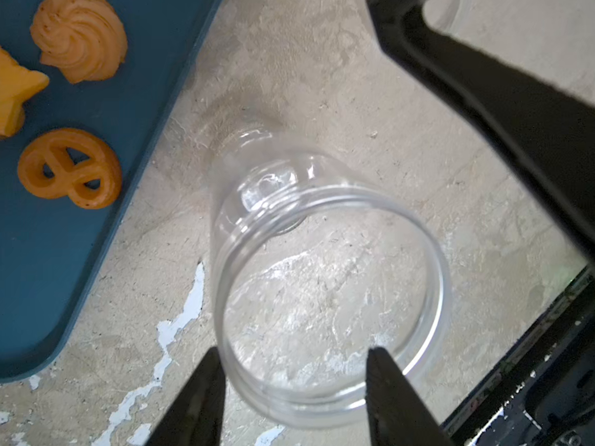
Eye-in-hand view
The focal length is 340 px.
Looking at the image, does the jar seen at (328, 275) sit to the right of the end effector? Answer yes or no.
Yes.
Looking down the gripper's axis, how far ahead of the tips is the jar seen at (328, 275)?
102 mm.
